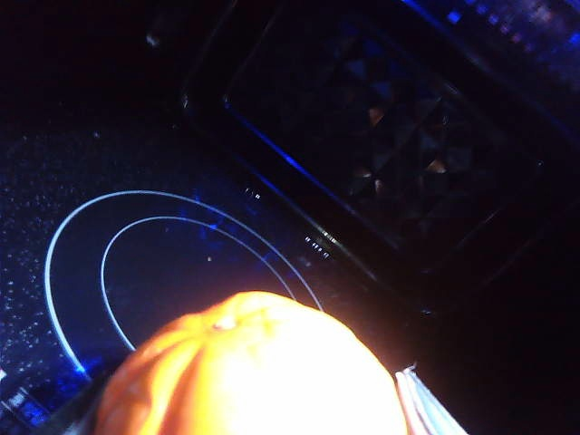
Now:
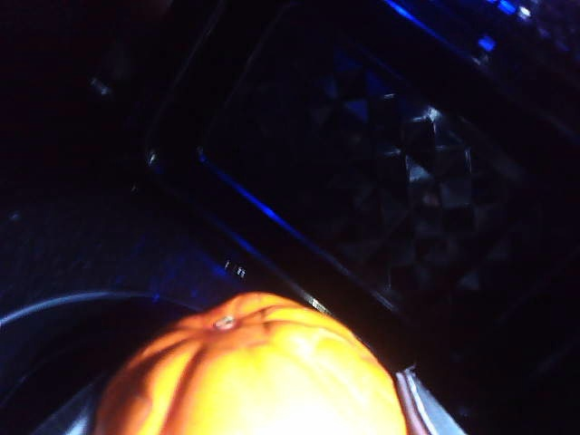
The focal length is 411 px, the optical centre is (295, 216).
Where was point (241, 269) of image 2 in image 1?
[258, 194]
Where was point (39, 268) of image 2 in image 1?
[116, 171]
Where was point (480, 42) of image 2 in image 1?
[451, 15]
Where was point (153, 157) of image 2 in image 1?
[186, 101]
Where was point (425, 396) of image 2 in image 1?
on the gripper
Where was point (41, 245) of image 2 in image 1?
[115, 156]
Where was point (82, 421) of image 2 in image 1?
on the gripper
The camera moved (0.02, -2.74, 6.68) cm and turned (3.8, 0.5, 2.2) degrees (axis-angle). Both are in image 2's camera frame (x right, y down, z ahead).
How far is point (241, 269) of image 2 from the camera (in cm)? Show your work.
Same point in image 1: (258, 194)
Lens distortion: small
Without the rotation = (258, 194) rotated by (-3.8, -0.5, -2.2) degrees = (254, 223)
Parallax in y = 223 - 269 = -46 px
Pixels from centre = 223 - 216 = 7 px
Depth = (focal length × move down - pixels from centre × move ahead) / parallax = (411 × (-2.74) - 7 × 6.68) / (-46) = (-1126.14 - 46.76) / (-46) = -1172.9 / (-46) = 25.5 cm
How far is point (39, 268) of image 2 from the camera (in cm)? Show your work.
Same point in image 1: (116, 171)
Lens distortion: small
Without the rotation = (116, 171) rotated by (-3.8, -0.5, -2.2) degrees = (111, 205)
Parallax in x = 111 - 39 = 72 px
Pixels from centre = 111 - 295 = -184 px
Depth = (focal length × move right - pixels from centre × move ahead) / parallax = (411 × 0.02 - (-184) × 6.68) / 72 = (8.22 - (-1229.12)) / 72 = 1237.34 / 72 = 17.2 cm
